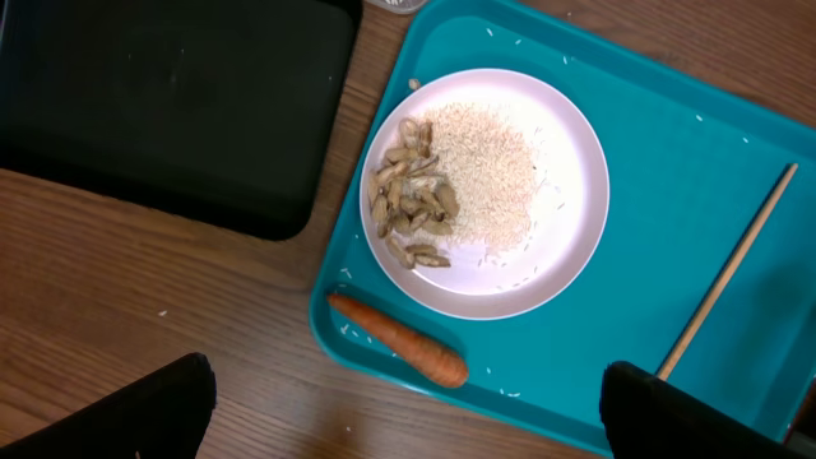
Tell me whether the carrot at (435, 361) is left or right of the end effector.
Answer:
Measured against the claw, the carrot lies right.
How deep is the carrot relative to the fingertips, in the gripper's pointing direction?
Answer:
Along the tool axis, the carrot sits beyond the tool tip by 17.2 centimetres.
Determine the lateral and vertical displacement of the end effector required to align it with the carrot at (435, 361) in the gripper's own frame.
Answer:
Aligning the claw with the carrot at (435, 361) in the gripper's frame takes 2.0 centimetres to the right and 15.9 centimetres down.
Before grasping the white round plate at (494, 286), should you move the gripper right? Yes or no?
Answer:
Yes.
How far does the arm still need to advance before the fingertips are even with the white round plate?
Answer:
The forward distance from the fingertips along the tool axis to the white round plate is 21.0 centimetres.
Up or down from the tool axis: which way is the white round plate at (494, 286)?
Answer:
To aim directly at the white round plate at (494, 286), the end effector must shift, in its own frame, down.
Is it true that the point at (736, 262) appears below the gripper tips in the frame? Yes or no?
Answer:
No.
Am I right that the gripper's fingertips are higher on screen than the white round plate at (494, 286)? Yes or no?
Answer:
No.
